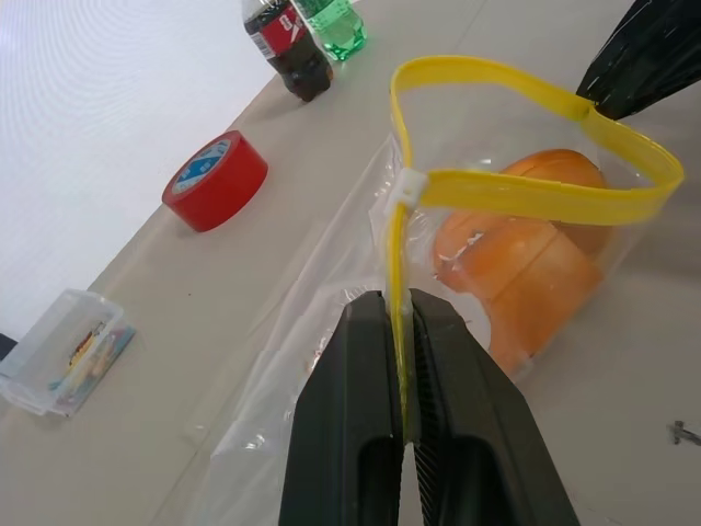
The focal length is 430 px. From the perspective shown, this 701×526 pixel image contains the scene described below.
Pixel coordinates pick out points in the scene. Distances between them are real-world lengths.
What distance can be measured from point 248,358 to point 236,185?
0.215m

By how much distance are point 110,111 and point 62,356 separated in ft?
1.461

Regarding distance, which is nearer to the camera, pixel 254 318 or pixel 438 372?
pixel 438 372

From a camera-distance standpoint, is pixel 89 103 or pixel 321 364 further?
pixel 89 103

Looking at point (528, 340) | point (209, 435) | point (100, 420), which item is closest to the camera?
point (528, 340)

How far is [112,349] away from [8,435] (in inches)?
5.82

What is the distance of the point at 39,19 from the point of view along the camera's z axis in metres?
0.606

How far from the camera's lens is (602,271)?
0.165 meters

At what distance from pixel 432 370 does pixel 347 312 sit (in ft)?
0.061

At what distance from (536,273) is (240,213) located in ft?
1.096

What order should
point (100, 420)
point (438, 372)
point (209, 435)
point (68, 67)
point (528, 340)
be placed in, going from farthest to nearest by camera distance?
1. point (68, 67)
2. point (100, 420)
3. point (209, 435)
4. point (528, 340)
5. point (438, 372)

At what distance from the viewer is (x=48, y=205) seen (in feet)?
2.178

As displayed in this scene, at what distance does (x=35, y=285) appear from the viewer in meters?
0.680

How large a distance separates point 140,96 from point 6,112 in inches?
7.17

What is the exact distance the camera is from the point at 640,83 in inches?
6.21

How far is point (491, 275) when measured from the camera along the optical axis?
0.474 feet

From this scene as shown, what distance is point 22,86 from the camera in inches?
24.09

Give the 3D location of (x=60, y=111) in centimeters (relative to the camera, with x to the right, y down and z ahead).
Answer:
(-43.9, -23.0, 64.3)

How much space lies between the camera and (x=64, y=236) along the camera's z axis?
68.6 cm

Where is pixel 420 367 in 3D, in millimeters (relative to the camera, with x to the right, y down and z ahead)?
(11, 17, 72)

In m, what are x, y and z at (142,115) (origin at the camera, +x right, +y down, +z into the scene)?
(-0.343, -0.243, 0.703)

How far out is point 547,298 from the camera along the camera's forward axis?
14.5 centimetres

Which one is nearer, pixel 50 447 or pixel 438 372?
pixel 438 372
